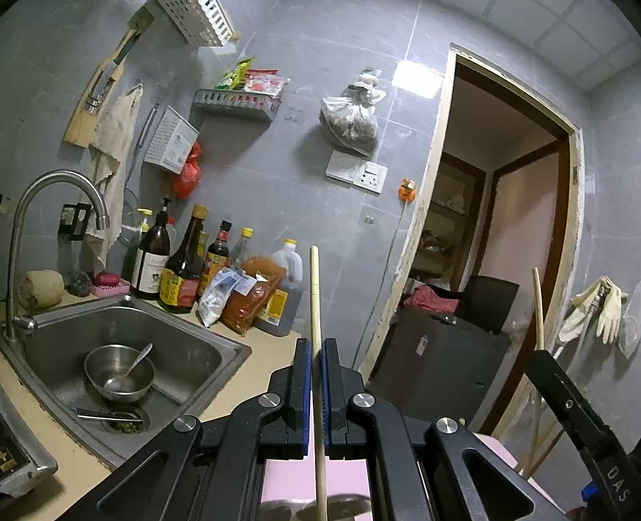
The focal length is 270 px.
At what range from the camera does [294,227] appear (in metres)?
0.777

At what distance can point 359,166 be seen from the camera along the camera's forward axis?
762mm

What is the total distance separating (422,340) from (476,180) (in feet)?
4.904

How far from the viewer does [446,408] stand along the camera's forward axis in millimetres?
1128

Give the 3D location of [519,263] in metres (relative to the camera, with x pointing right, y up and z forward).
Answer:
(1.170, 0.000, 1.288)

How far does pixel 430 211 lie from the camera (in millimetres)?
2058

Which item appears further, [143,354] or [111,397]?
[143,354]

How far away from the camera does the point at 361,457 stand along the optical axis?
65mm

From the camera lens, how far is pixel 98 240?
441mm

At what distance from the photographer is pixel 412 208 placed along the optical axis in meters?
0.773

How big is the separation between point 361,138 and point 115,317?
778 mm

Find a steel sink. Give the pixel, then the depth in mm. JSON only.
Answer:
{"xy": [205, 351], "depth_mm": 512}

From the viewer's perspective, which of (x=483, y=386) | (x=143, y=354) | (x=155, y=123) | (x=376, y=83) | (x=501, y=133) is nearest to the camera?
(x=143, y=354)

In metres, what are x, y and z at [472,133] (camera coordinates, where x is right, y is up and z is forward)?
(1.244, 1.056, 1.803)

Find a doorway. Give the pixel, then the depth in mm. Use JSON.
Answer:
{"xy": [502, 244], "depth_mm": 1550}

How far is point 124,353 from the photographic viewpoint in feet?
1.555

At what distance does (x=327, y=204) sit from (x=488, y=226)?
5.329 ft

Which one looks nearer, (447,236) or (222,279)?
(222,279)

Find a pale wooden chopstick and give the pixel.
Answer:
(316, 297)

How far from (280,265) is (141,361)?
0.427 metres
